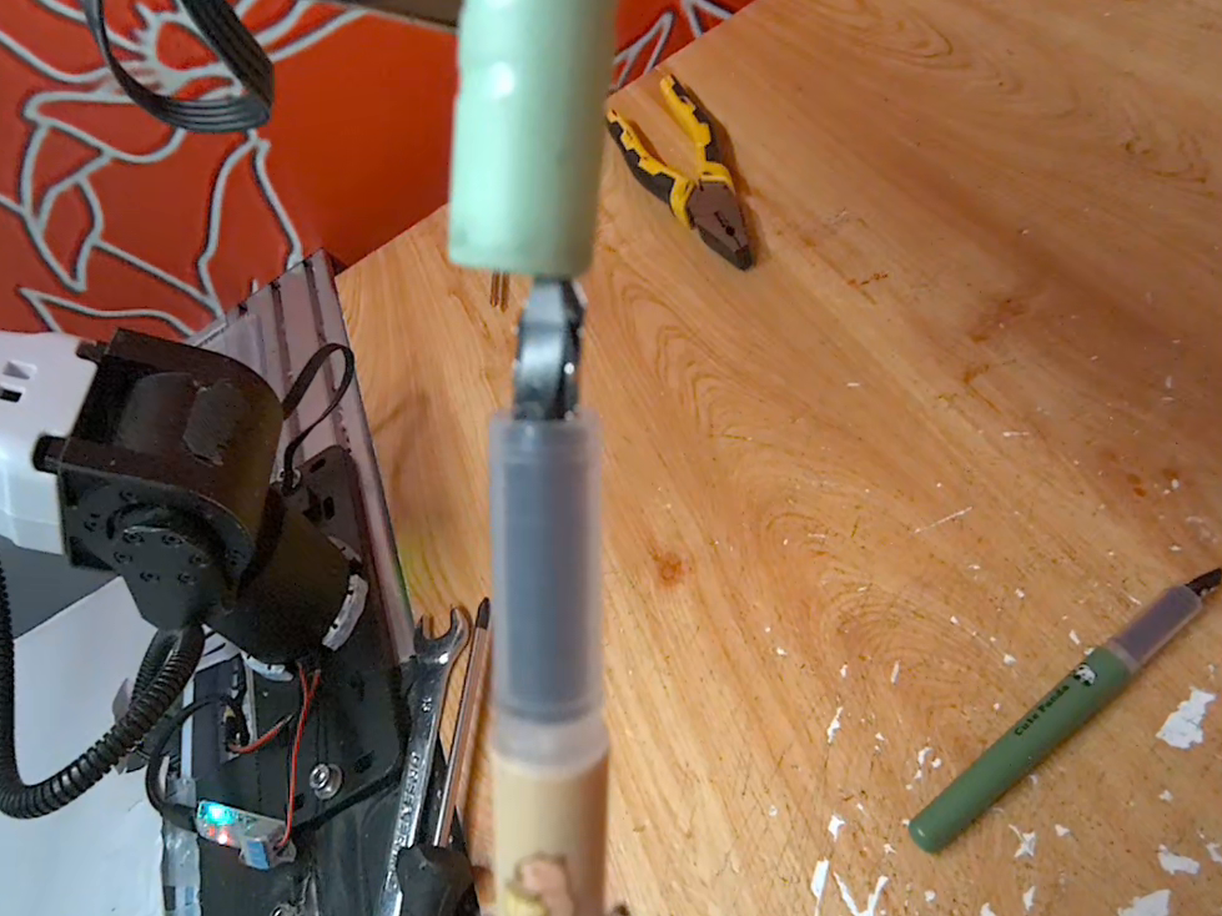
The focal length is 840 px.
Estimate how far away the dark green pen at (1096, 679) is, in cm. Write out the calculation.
Actual size ≈ 12.3 cm
Edges: (918, 846), (1215, 569)
Apparent size = √((1215 − 918)² + (846 − 569)²) = 406 px
Distance = focal length × actual size ÷ apparent size = 840 × 12.3 ÷ 406 = 25.4 cm
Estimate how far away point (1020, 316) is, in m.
0.347
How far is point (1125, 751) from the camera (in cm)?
25.0
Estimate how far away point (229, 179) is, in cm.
58.5
